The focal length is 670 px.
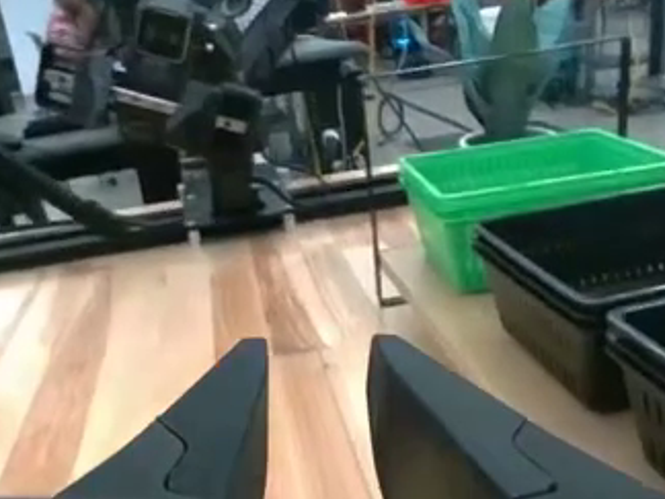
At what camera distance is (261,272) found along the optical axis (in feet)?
2.01

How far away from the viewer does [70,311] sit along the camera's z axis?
0.58m

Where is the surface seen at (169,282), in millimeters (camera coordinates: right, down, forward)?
(-156, 31, 616)

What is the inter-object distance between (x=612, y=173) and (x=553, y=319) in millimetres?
156

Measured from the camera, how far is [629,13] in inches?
156.17

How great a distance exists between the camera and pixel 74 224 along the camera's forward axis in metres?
0.78

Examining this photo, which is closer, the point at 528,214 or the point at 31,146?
the point at 528,214

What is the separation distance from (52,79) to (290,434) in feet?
1.18

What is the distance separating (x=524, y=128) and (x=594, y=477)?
2.144 feet

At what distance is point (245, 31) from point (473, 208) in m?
0.43

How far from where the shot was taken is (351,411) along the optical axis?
1.335 feet

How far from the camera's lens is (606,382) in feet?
1.02

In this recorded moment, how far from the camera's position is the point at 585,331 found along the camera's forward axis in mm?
296

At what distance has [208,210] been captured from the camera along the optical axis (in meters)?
0.74

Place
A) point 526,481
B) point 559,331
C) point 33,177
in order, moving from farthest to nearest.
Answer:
point 33,177
point 559,331
point 526,481

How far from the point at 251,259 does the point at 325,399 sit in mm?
247

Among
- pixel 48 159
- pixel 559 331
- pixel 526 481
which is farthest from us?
pixel 48 159

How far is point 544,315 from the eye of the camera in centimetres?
32.2

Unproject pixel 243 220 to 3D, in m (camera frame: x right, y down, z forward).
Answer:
(-0.099, -0.031, 0.718)

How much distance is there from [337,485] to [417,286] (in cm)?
15.8

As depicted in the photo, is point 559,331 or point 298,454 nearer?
point 559,331

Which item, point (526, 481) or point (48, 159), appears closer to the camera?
point (526, 481)

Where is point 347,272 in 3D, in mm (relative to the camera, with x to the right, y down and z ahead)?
(11, 20, 591)
